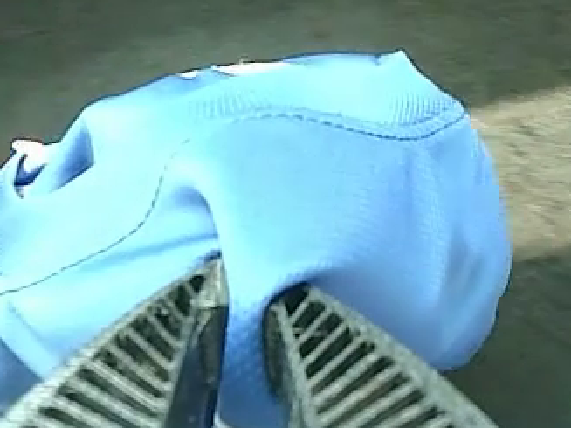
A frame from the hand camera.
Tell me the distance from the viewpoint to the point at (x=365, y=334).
Roughly 112 mm.
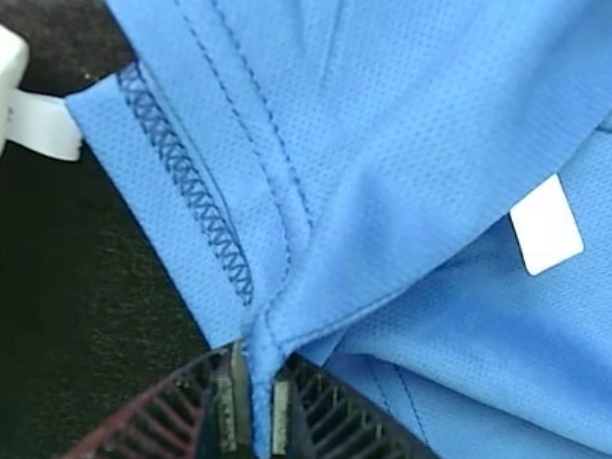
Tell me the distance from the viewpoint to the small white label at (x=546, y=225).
Roughly 152 mm.
